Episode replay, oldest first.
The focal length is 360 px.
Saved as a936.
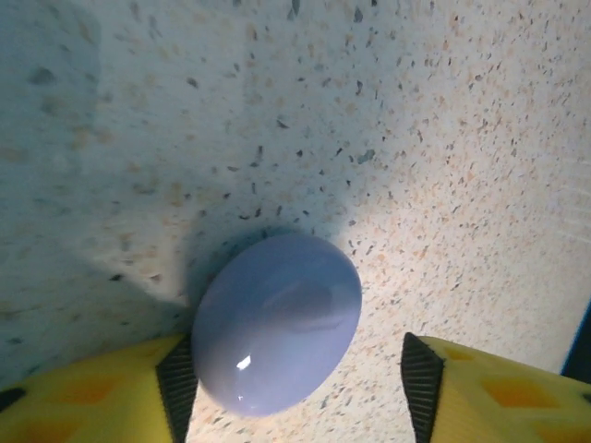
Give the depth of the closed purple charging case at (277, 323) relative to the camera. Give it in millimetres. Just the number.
82

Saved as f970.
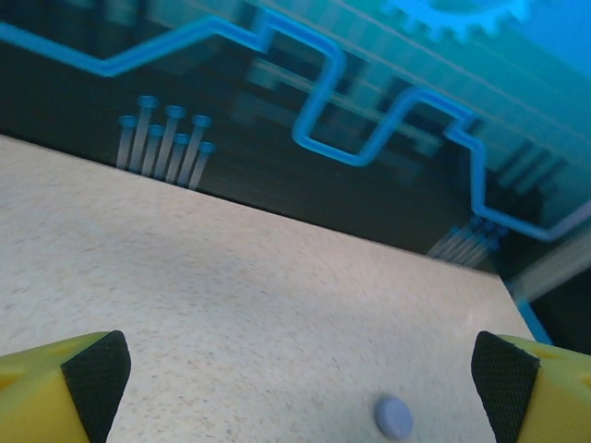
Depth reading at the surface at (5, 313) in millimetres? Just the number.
354

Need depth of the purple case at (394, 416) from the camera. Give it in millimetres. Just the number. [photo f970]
448

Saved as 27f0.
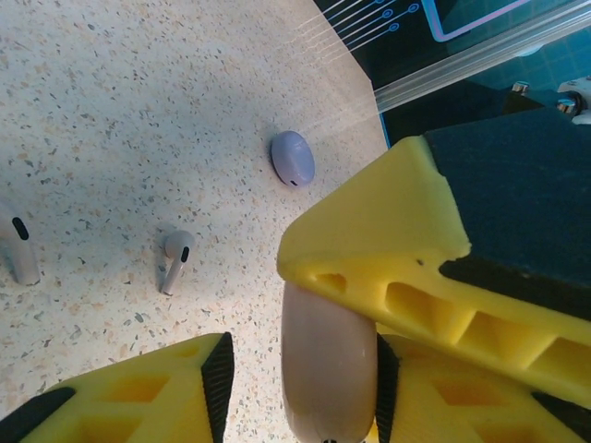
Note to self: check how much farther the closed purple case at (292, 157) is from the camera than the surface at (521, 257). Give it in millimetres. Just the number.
243

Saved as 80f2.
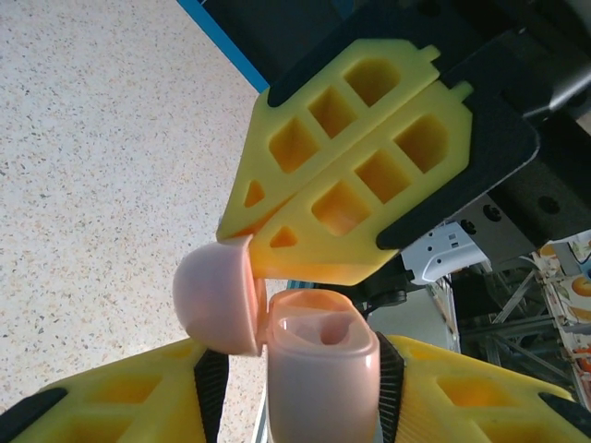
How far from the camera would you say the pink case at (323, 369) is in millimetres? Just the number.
65

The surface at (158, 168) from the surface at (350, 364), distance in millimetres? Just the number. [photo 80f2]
382

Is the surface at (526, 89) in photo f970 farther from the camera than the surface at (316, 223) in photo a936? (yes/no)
yes

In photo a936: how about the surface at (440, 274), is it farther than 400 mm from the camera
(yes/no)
no

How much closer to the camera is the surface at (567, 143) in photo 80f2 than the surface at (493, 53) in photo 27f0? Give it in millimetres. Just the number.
595

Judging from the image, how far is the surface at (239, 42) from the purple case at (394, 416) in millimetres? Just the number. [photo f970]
505

